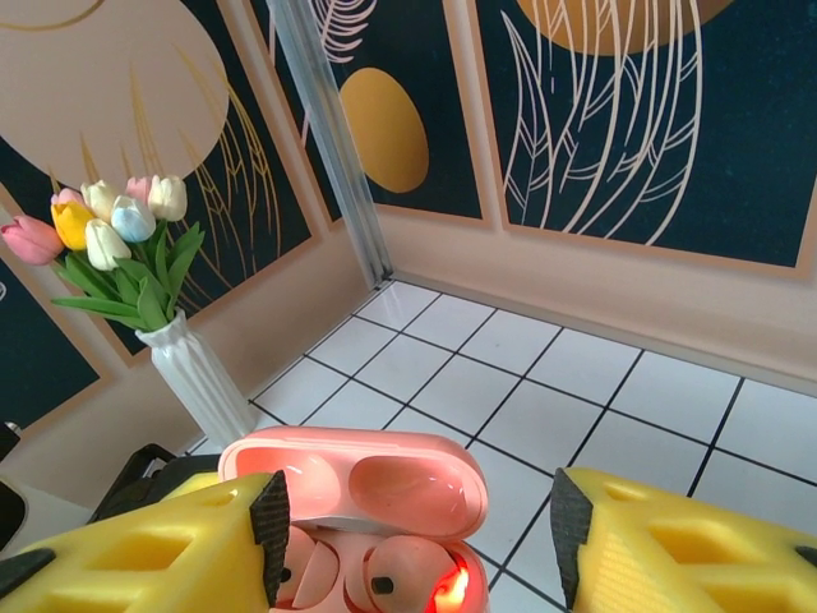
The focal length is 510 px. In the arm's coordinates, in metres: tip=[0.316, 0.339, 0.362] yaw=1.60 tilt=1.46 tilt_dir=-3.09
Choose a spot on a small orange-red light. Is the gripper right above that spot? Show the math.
Small orange-red light: pixel (449, 590)
Spot straight below the gripper: (443, 558)
Offset right in the picture ~ 0.000 m
Offset up in the picture ~ -0.004 m
Picture right, in the arm's axes = (cos(yaw), sin(yaw)) = (cos(1.60), sin(1.60)) = (-0.029, 1.000)
Picture up, in the arm's axes = (-sin(yaw), cos(yaw)) = (-1.000, -0.029)
Move = offset right * picture right + offset up * picture up = 0.000 * (-0.029, 1.000) + (-0.004) * (-1.000, -0.029) = (0.004, 0.000) m
Target = tip + move = (0.316, 0.339) + (0.004, 0.000) = (0.320, 0.339) m
Distance to move = sqrt(0.004**2 + 0.000**2) = 0.004 m
Lined up (within 0.02 m)? 0.004 < 0.02, so yes
